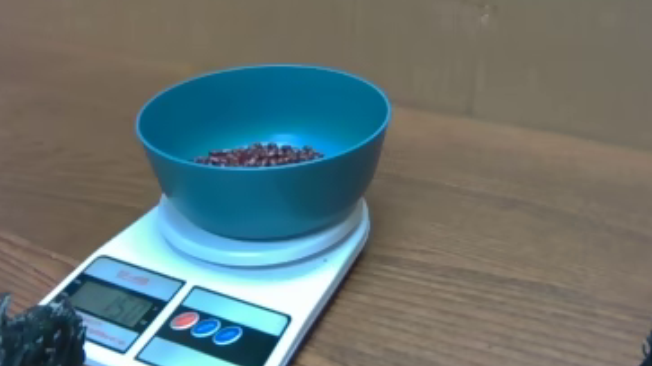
distance from camera to the bowl at pixel (263, 173)? 326 mm
which one is more distant the point at (90, 22) or the point at (519, 13) the point at (90, 22)
depth of the point at (507, 149) 569 mm
Find which of the point at (81, 133) and the point at (334, 216) lies farther from the camera. the point at (81, 133)
How far is the point at (334, 216) to the bowl at pixel (263, 173)? 68 mm
distance from camera to the point at (539, 296)? 385 mm
